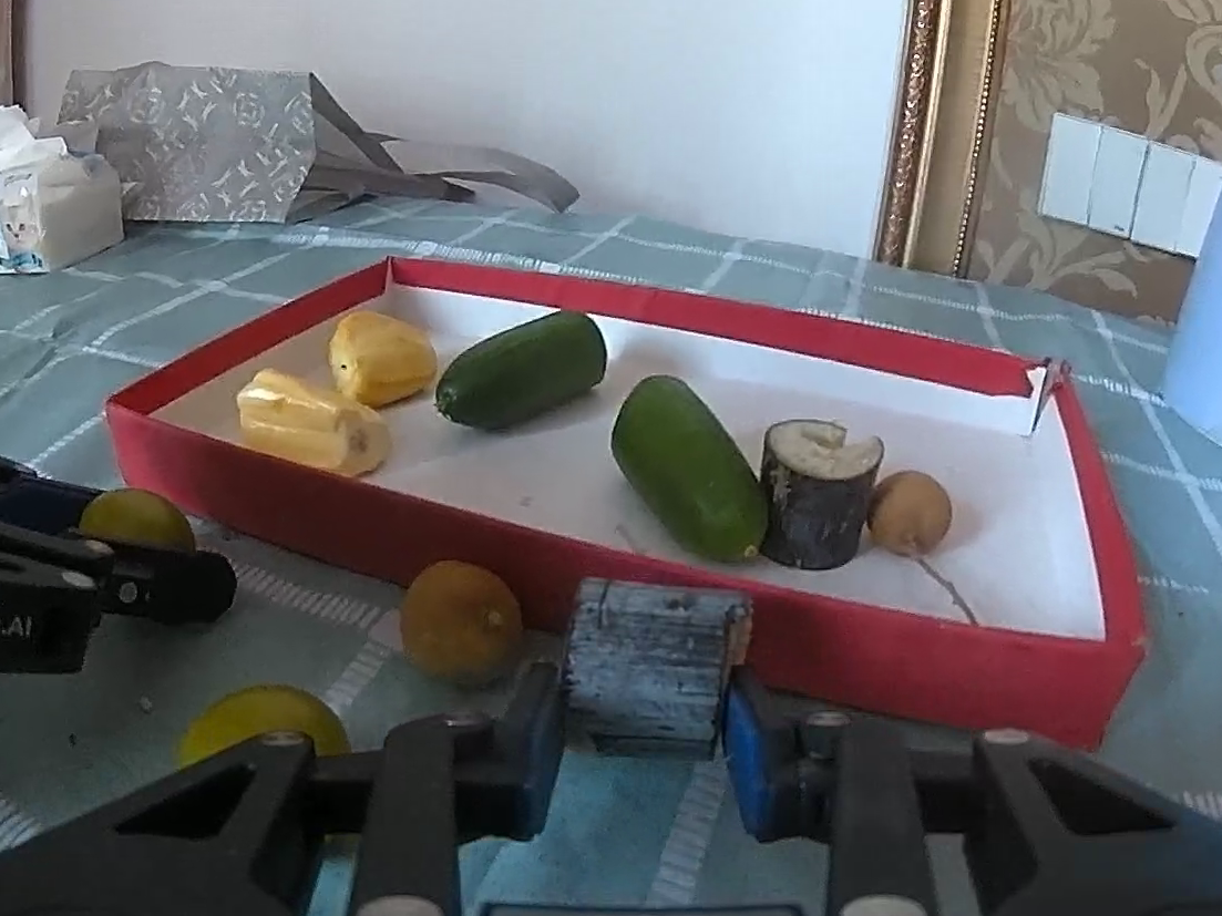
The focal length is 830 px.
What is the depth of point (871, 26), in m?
0.659
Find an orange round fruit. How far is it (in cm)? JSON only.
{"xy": [460, 617], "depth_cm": 18.5}
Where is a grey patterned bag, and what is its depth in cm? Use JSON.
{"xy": [203, 141], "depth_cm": 54.4}
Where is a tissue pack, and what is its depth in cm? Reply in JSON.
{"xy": [31, 207], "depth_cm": 44.6}
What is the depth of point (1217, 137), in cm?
53.1
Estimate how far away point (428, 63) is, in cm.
78.2
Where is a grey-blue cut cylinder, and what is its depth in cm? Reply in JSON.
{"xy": [651, 667], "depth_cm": 13.4}
